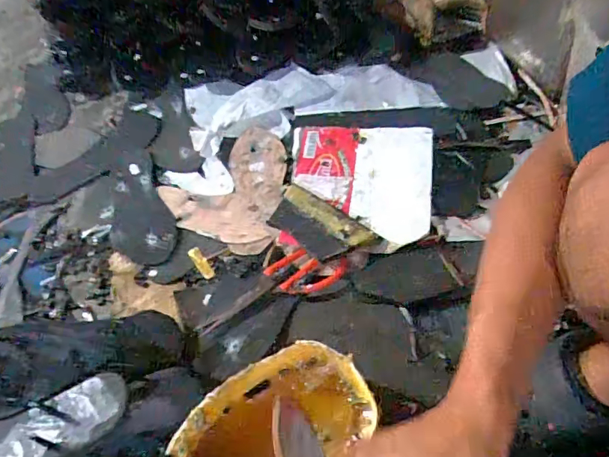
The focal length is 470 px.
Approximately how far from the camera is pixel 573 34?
667mm

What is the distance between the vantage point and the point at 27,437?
43.3 centimetres

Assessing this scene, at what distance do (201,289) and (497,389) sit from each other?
443 millimetres

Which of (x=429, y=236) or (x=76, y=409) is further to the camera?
(x=429, y=236)

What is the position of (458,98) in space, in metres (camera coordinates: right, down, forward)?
(0.258, -0.218, 0.778)

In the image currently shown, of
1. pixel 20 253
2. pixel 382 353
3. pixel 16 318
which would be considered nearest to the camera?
pixel 382 353

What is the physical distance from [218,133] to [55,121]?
31.2 centimetres

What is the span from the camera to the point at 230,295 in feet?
2.024

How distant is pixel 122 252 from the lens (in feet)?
2.215

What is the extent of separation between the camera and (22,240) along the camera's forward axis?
2.317 ft

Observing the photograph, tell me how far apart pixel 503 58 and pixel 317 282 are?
0.512 meters

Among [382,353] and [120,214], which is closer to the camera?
[382,353]

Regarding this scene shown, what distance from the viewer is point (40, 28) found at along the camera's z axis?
92.7 cm

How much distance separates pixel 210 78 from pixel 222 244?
0.374 m

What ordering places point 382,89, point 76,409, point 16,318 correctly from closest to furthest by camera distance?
point 76,409
point 16,318
point 382,89

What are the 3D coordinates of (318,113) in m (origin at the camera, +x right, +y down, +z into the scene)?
(0.025, -0.196, 0.796)

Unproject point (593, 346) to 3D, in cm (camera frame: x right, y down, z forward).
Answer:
(16.6, 6.8, 26.5)

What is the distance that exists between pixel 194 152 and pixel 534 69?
0.581 metres

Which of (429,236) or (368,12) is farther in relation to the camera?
(368,12)

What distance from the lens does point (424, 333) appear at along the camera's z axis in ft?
1.801

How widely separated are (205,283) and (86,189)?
27.1 centimetres

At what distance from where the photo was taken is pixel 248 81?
35.26 inches

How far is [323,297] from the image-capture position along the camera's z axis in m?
0.591
